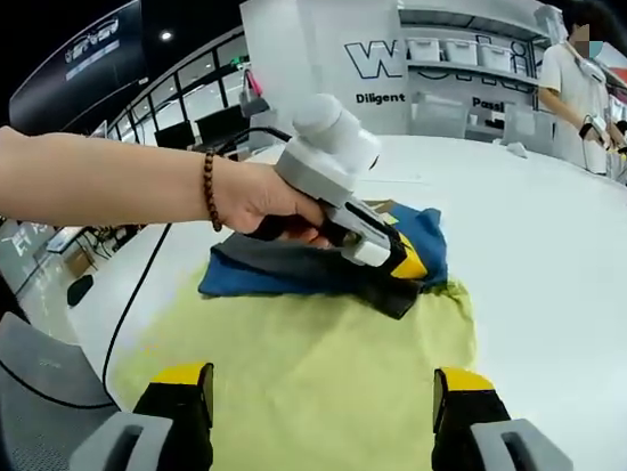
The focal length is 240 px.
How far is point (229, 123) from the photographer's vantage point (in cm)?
314.8

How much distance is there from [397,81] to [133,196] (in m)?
2.75

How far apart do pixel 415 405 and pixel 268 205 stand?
0.636 ft

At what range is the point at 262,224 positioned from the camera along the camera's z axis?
0.22m

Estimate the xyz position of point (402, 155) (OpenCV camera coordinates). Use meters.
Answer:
(0.269, -0.249, 0.674)

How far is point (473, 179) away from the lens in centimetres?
46.2

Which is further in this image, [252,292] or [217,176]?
[252,292]

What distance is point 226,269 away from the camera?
0.31 meters

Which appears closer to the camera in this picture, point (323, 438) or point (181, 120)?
point (323, 438)

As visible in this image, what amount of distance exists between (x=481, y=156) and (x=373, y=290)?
0.70m

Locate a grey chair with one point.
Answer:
[37,413]

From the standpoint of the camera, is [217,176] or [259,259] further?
[259,259]

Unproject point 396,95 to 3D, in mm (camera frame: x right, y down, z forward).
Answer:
(875, -1551, 2199)

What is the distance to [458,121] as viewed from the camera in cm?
148.0

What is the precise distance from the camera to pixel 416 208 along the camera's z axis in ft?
1.26

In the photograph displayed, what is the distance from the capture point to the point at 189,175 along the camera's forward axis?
0.559 feet

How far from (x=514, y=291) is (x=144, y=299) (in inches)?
19.96

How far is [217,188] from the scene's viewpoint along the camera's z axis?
0.597ft
